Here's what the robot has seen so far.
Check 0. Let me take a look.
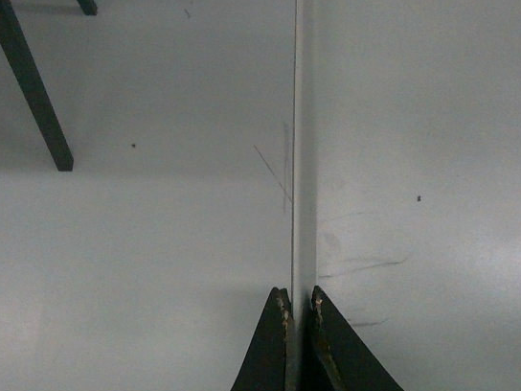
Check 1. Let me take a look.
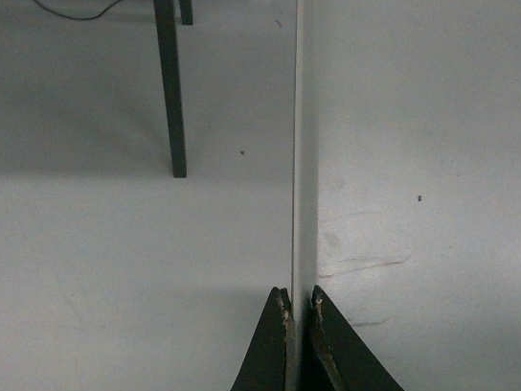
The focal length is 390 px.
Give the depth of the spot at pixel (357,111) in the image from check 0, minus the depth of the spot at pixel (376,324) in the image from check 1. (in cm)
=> 2.6 centimetres
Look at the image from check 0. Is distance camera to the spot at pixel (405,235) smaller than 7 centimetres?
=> no
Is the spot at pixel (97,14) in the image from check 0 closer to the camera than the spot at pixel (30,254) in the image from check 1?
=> no
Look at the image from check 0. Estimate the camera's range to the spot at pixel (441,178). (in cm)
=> 11.9 centimetres
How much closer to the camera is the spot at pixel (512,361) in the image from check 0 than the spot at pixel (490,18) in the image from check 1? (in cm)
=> 3.5 centimetres
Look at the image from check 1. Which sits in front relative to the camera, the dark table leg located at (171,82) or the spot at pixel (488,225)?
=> the spot at pixel (488,225)
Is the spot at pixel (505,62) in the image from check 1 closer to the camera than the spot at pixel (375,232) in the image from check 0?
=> no
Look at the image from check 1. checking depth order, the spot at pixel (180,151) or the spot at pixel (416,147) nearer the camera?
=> the spot at pixel (416,147)
